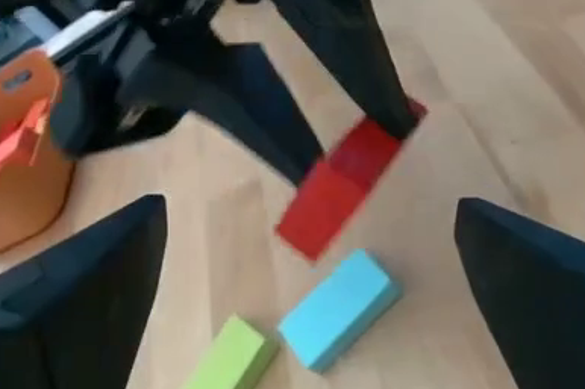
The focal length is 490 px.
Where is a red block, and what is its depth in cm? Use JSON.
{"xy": [337, 186], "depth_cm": 13.5}
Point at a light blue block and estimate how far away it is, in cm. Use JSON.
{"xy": [350, 298], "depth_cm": 24.6}
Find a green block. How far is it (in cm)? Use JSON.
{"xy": [223, 382], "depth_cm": 25.6}
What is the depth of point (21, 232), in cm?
44.5
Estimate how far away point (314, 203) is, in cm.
13.7
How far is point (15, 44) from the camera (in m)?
3.549
